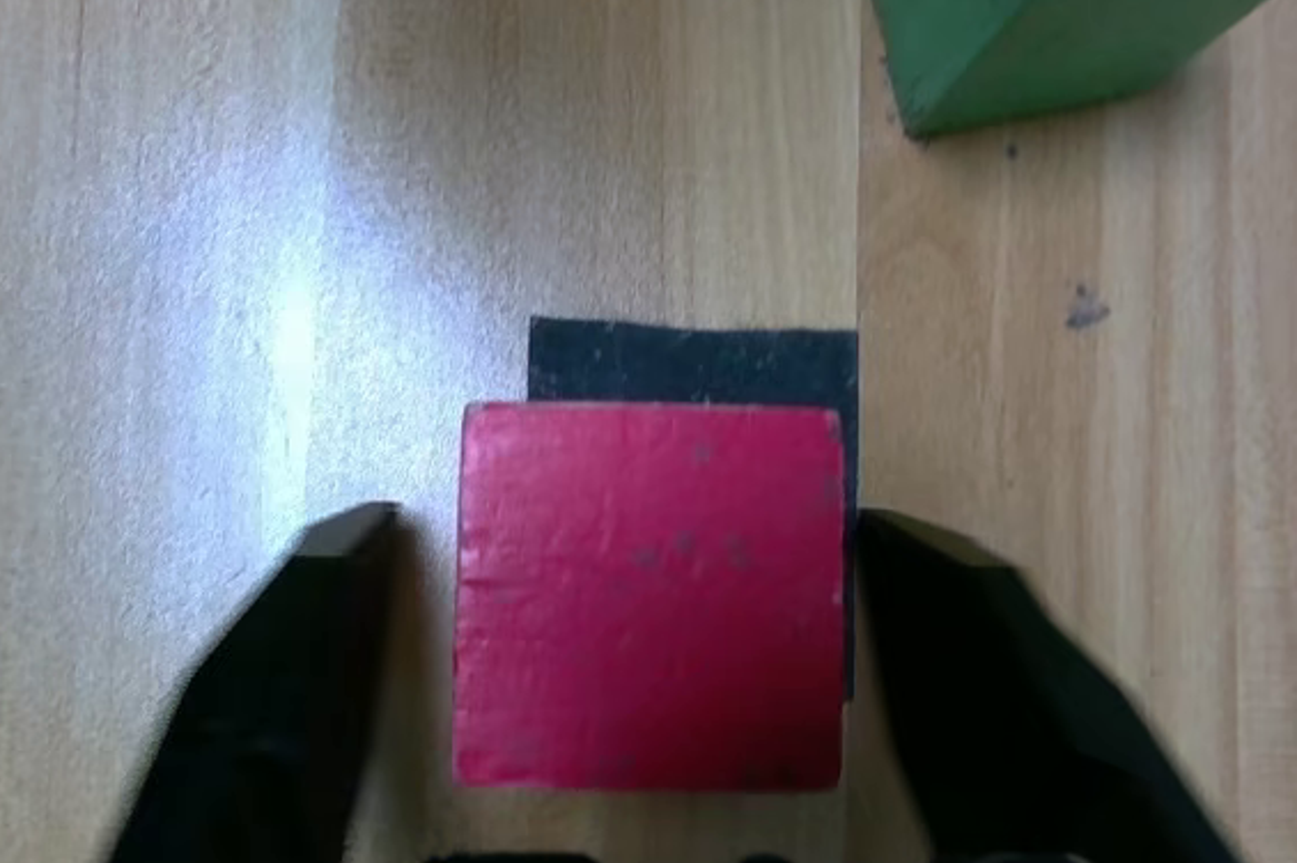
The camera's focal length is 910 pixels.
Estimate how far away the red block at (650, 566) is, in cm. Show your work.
True span ≈ 4.1 cm
Edge pixels: (647, 789), (653, 406)
Span in the image = sqrt((653 - 647)^2 + (789 - 406)^2) = 383 px
Distance = focal length * true span / span in the image = 910 * 4.1 / 383 = 9.7 cm
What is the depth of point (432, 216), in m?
0.140
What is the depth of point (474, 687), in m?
0.098
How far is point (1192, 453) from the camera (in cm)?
13.6
